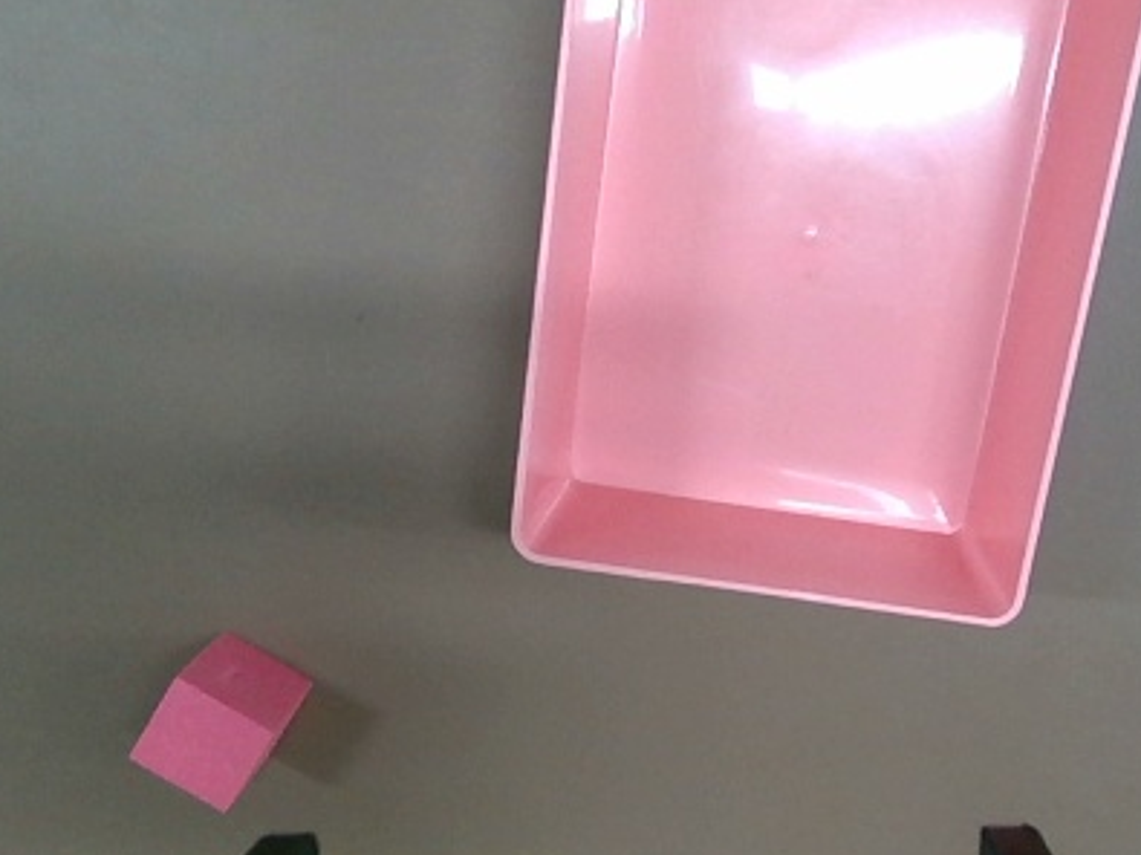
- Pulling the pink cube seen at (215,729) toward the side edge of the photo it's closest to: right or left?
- Left.
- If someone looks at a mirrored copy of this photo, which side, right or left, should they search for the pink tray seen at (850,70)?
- Left.
